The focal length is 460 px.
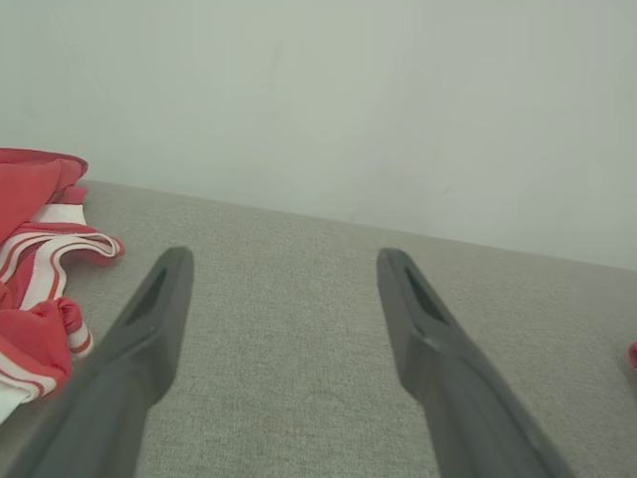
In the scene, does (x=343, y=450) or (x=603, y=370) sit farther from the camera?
(x=603, y=370)

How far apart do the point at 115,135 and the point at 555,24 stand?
57.5 centimetres

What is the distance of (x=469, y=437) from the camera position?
6.7 cm

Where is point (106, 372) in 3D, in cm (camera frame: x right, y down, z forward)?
(-3.3, 2.1, 7.0)

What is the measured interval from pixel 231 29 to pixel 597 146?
0.51m

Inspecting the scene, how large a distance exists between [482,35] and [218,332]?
1.681 feet

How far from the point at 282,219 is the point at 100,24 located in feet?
1.16

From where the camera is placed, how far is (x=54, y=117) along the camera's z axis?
589 mm

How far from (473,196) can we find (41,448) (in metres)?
0.68

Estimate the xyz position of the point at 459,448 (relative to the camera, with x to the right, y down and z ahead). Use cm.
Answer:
(2.1, 3.1, 7.0)

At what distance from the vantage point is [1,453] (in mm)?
186

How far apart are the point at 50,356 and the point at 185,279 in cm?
14.6

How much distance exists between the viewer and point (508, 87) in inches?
24.57

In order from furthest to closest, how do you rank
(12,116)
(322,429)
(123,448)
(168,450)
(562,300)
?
(12,116) > (562,300) > (322,429) > (168,450) > (123,448)

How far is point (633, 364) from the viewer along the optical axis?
0.34 meters

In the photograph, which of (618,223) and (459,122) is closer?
(459,122)

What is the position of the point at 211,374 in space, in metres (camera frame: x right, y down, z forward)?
(-0.058, 0.074, 0.249)

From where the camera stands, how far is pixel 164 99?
592 millimetres

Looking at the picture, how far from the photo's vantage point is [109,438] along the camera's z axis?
0.201ft

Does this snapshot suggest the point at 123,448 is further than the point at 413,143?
No

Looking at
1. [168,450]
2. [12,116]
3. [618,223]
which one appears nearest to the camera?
[168,450]

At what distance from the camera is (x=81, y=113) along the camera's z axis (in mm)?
591

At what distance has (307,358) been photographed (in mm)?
273
